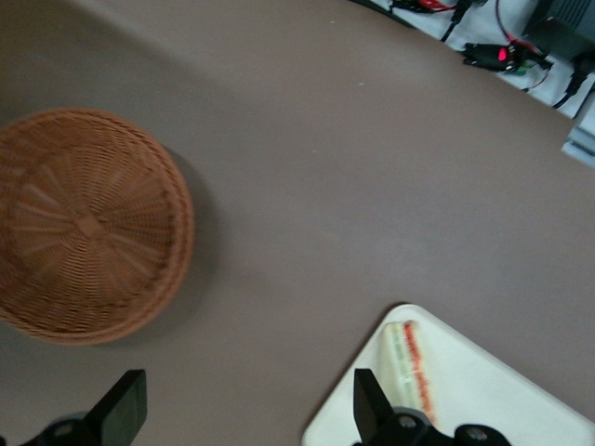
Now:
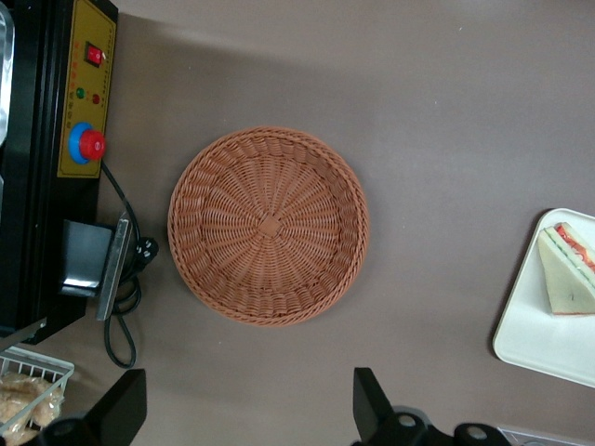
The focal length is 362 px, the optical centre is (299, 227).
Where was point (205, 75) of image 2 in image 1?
[75, 41]
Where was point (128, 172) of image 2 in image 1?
out of view
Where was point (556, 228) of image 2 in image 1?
[405, 325]
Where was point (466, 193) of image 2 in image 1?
[320, 258]
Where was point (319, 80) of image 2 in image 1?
[197, 87]
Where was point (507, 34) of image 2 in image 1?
[406, 106]
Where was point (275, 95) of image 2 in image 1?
[145, 87]
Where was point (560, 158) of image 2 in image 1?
[428, 251]
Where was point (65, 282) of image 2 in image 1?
out of view
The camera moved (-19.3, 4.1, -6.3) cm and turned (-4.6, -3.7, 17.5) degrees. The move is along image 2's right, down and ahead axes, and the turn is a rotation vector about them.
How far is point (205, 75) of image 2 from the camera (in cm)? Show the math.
Same point in image 1: (75, 41)
Lens distortion: small
With the camera's turn undone = (75, 41) rotated by (4.6, 3.7, -17.5) degrees = (50, 86)
Parallax in x = 50 - 205 = -155 px
Pixels from centre = 50 - 299 = -249 px
Depth = (focal length * move right - pixels from centre * move ahead) / parallax = (362 * (-19.3) - (-249) * (-6.3)) / (-155) = (-6986.6 - 1568.7) / (-155) = -8555.3 / (-155) = 55.2 cm
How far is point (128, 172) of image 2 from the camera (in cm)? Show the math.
Same point in image 1: out of view, so can't triangulate
Depth ≈ 56.4 cm
